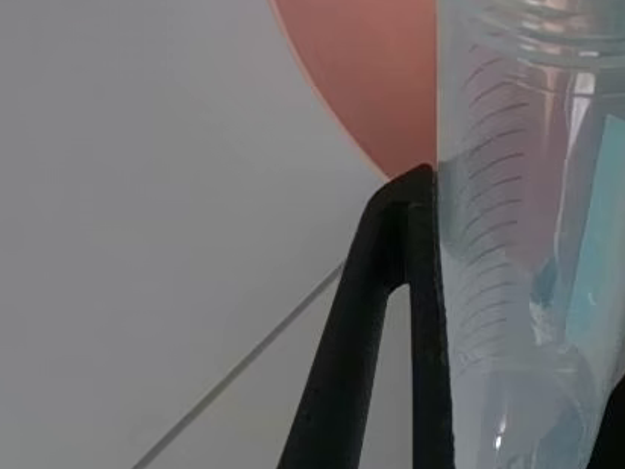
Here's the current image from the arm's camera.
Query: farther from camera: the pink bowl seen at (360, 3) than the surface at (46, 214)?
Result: no
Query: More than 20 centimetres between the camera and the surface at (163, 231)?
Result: yes
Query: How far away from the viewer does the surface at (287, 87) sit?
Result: 39.5 centimetres
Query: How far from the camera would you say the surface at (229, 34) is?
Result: 36.3 centimetres
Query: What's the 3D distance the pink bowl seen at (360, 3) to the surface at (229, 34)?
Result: 8.5 centimetres
